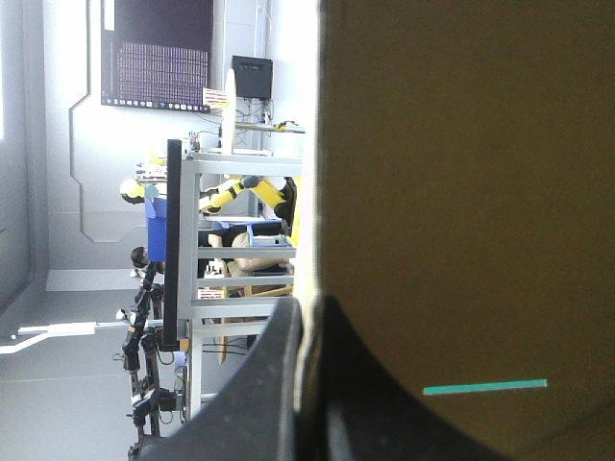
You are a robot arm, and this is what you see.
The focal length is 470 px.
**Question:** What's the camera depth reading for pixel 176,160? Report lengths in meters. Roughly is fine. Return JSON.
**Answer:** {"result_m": 1.7}

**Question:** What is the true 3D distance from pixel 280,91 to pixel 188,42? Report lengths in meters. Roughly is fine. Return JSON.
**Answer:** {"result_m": 1.0}

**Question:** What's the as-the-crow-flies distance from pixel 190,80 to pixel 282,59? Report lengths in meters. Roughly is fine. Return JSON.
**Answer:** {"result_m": 1.0}

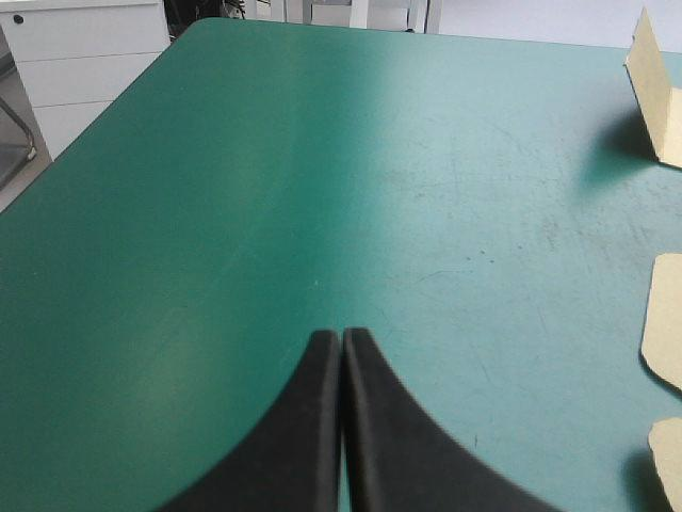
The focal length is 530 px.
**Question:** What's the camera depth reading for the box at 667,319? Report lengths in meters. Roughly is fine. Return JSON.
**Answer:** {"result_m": 0.3}

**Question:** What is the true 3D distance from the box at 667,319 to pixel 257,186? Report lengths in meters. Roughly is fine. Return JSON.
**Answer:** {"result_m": 0.3}

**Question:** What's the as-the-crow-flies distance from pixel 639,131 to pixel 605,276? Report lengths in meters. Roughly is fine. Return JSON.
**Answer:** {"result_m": 0.2}

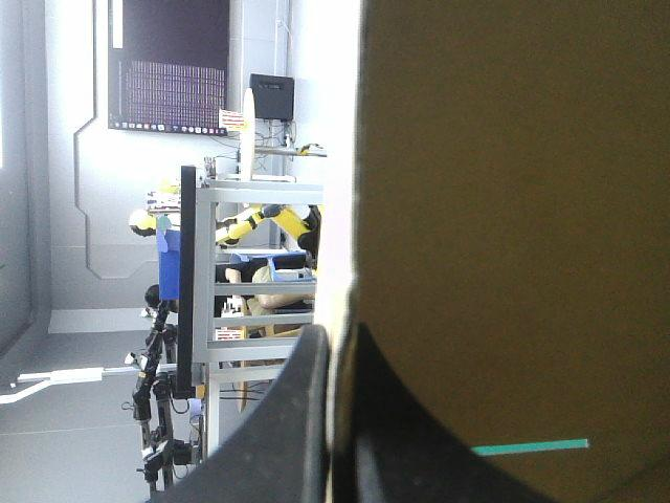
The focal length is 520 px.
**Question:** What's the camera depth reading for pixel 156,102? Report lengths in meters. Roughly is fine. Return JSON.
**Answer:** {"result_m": 4.8}

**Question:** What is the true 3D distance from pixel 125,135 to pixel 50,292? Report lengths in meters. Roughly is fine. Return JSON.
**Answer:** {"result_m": 1.6}

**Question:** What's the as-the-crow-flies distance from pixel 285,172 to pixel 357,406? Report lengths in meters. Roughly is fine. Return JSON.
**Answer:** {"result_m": 5.0}

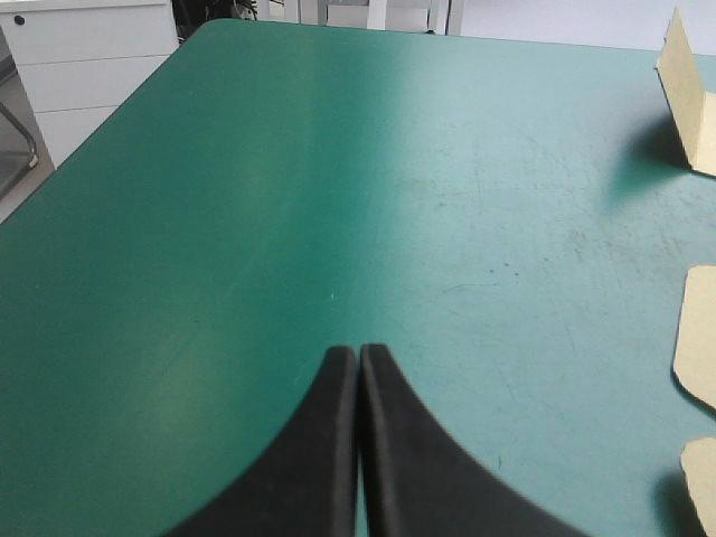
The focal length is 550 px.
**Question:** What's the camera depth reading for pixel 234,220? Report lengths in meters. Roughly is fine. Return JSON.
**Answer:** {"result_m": 0.4}

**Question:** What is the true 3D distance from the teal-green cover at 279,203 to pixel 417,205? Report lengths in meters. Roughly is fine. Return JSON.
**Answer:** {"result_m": 0.1}

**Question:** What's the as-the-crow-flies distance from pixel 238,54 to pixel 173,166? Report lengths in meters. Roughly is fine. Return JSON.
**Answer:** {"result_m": 0.2}

